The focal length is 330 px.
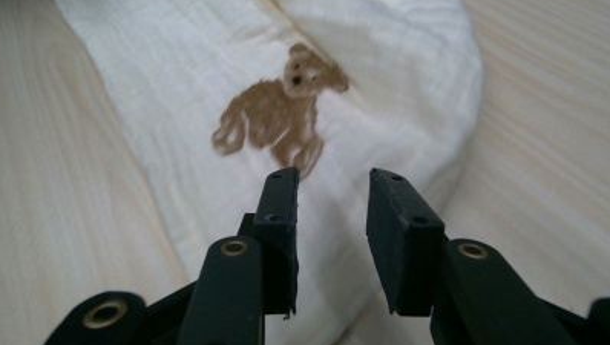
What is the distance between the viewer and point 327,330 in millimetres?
115

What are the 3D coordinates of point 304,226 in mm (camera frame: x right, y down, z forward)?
(0, 22, 135)

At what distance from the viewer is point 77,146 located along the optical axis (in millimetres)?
165

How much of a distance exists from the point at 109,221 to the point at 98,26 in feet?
0.469

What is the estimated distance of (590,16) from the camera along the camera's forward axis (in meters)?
0.181

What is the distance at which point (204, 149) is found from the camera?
15.7 cm

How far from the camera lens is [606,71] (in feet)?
0.531

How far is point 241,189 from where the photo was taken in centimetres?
14.5

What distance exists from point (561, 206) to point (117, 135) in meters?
0.201

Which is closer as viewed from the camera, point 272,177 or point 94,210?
point 272,177

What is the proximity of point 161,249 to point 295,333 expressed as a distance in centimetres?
6.3

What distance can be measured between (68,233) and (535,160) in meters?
0.203

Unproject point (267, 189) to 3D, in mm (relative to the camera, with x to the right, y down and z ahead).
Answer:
(-10, 4, 85)

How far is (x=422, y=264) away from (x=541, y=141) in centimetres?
11.3

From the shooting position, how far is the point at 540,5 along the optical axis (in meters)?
0.188

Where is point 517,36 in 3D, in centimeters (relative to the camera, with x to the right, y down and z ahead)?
(11.4, -7.3, 17.8)

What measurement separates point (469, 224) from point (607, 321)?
77 millimetres

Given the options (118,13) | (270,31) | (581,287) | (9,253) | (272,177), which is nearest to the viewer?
(272,177)

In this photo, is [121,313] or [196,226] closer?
[121,313]

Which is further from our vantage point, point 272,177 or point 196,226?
point 196,226

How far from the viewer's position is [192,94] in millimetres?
175

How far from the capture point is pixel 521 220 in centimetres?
12.9

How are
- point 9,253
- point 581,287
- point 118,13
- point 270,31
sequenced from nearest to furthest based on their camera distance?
point 581,287 → point 9,253 → point 270,31 → point 118,13
